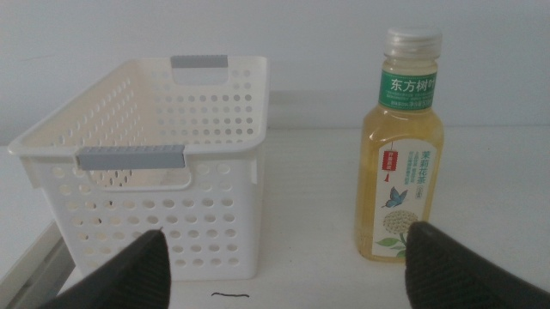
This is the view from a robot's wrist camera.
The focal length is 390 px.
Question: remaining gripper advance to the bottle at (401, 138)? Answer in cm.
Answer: 17.5 cm

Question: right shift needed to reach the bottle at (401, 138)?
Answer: yes

